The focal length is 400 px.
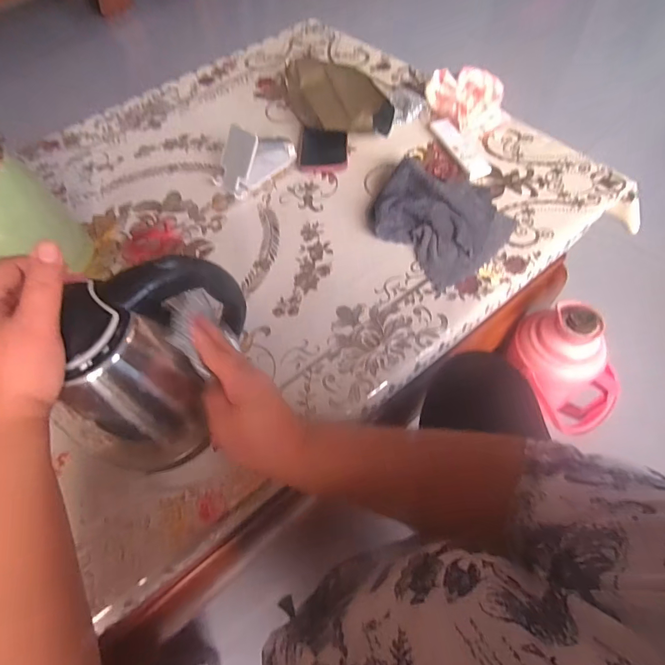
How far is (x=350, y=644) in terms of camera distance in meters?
0.24

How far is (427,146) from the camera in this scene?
2.182 feet

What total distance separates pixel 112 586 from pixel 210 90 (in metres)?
0.84

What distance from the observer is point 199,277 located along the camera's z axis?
0.37 m

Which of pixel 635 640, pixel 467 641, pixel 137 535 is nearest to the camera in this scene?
pixel 635 640

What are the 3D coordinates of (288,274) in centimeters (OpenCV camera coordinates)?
(-6.0, -7.9, 54.6)

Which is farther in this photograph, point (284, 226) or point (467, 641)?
point (284, 226)

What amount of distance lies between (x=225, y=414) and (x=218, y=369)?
0.04 meters

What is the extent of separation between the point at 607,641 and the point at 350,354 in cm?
34.0

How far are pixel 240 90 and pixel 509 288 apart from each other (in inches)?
25.43

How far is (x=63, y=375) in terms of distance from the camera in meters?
0.28

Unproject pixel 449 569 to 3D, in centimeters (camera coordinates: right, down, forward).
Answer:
(7.3, 14.7, 24.8)

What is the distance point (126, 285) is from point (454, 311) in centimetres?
36.6

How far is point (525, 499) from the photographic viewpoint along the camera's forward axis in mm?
292

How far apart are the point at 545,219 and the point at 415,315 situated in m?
0.25

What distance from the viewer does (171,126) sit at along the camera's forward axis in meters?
0.75

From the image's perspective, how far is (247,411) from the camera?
32.4 cm

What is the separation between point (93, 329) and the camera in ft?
0.98

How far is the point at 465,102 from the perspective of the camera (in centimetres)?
67.3

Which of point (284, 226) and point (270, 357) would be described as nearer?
point (270, 357)

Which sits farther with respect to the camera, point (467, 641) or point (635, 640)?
point (467, 641)

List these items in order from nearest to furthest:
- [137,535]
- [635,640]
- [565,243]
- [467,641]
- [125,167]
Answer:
[635,640] → [467,641] → [137,535] → [565,243] → [125,167]

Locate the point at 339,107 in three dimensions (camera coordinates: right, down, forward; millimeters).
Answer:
(12, -361, 641)
